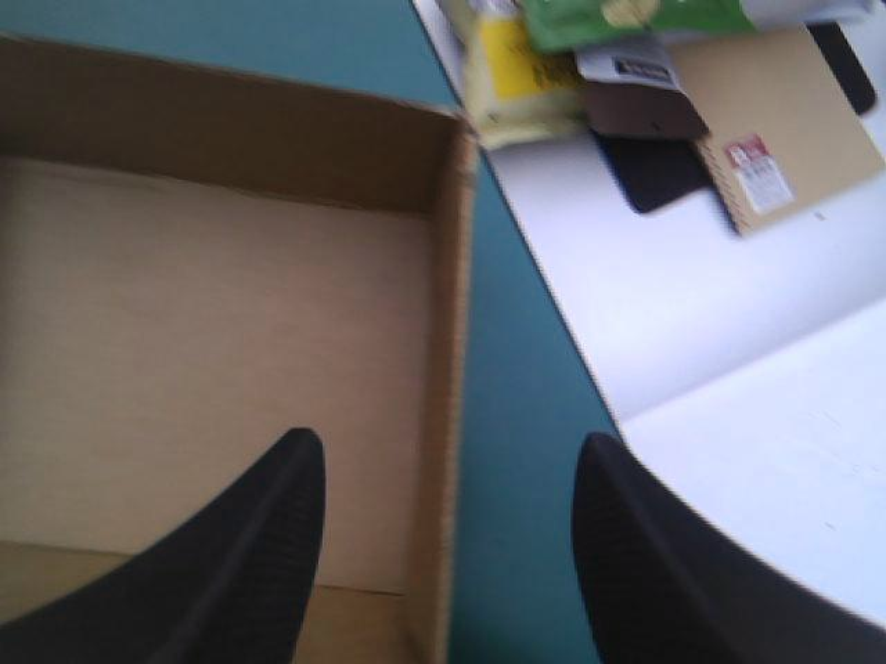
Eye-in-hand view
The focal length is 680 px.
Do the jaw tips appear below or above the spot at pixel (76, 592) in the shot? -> above
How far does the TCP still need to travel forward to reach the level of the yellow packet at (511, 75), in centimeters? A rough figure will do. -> 35
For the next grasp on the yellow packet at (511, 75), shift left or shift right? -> right
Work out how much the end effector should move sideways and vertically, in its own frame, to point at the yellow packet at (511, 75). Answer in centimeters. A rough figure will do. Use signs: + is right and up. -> (4, 5)
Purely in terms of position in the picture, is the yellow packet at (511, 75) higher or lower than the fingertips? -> higher
